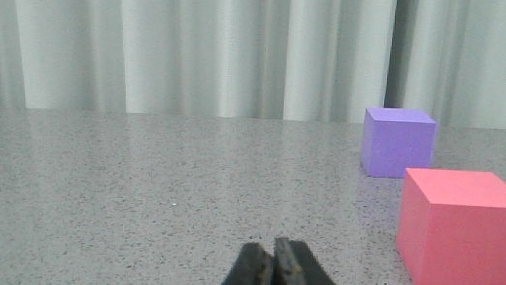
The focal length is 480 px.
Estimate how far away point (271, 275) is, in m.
0.111
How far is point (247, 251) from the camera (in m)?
0.112
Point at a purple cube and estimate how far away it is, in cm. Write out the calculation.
Pixel: (399, 142)
Edge pixels: (362, 141), (434, 144)
Apparent size = √((434 − 362)² + (144 − 141)²) = 72 px
Real size ≈ 7.3 cm
Depth = focal length × real size / apparent size = 480 × 7.3 / 72 = 48.7 cm
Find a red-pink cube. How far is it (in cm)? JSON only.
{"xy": [464, 232], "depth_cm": 28.3}
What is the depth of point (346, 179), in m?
0.480
